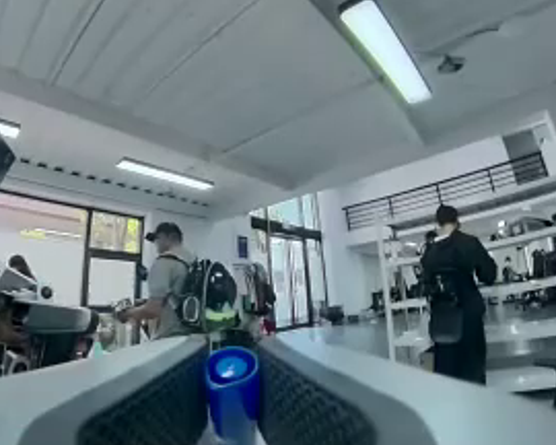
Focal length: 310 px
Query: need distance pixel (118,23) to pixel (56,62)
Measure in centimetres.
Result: about 67.1cm
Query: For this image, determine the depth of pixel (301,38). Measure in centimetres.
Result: about 191.7cm
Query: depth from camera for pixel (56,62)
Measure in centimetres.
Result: about 175.9cm
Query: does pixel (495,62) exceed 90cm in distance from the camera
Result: yes
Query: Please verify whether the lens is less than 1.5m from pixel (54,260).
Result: no
